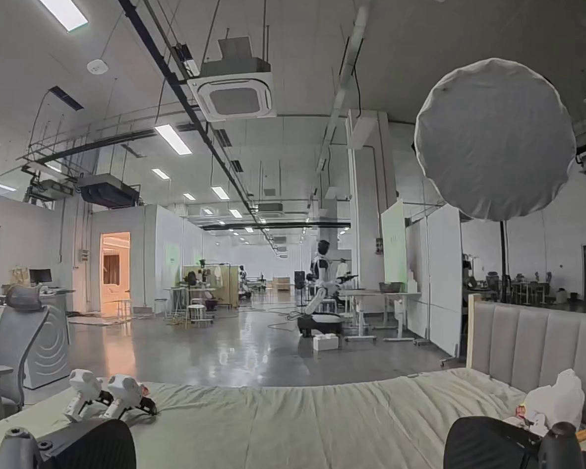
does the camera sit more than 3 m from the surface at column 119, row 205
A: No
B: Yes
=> B: Yes
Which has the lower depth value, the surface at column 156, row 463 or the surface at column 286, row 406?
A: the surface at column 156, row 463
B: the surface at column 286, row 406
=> A: the surface at column 156, row 463
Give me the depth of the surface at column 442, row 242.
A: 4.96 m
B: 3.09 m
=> B: 3.09 m
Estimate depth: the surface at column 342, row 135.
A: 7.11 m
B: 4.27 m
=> A: 7.11 m
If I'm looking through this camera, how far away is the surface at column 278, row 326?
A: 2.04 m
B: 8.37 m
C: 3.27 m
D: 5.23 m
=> D: 5.23 m
